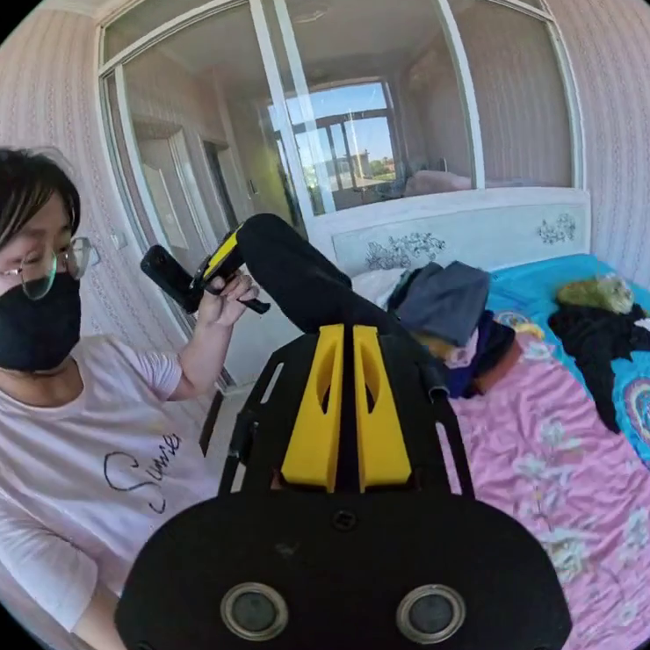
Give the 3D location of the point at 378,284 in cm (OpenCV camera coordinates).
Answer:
(17.2, -13.3, 78.4)

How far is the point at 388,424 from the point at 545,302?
1311 millimetres

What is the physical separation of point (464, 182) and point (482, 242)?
341mm

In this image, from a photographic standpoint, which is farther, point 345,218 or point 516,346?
point 345,218

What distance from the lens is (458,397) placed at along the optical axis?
662mm

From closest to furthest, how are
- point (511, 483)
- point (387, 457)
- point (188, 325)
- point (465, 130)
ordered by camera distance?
point (387, 457), point (511, 483), point (465, 130), point (188, 325)

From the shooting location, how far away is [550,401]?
53.7cm

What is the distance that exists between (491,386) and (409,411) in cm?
78.0

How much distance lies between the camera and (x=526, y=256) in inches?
45.07

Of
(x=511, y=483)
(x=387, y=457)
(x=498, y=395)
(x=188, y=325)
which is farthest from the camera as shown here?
(x=188, y=325)

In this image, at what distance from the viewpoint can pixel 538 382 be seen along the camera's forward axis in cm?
60.3

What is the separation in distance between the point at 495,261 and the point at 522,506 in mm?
1243

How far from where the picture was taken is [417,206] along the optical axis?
3.491 ft

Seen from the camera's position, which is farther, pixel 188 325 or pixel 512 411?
pixel 188 325

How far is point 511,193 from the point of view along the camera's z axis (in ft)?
3.217

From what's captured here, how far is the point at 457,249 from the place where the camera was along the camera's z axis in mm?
1154

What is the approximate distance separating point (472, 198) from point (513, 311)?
23.72 inches

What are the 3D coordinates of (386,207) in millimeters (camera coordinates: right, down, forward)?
(289, -557, 1074)

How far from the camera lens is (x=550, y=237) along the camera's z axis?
1067 mm

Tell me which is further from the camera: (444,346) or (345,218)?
(345,218)

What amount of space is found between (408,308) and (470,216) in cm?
81.6

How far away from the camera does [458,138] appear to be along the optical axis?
987mm

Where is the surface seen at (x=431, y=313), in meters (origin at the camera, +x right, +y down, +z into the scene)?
(0.295, -0.033, 0.645)
